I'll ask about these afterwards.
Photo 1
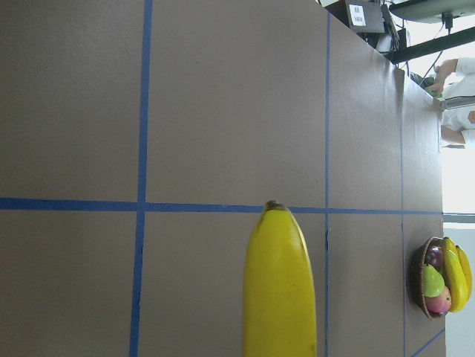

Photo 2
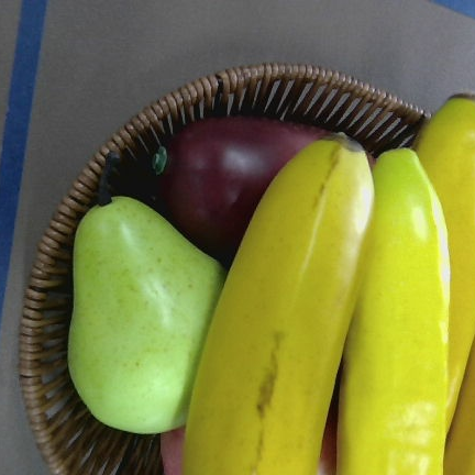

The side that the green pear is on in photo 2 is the left.
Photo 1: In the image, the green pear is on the right.
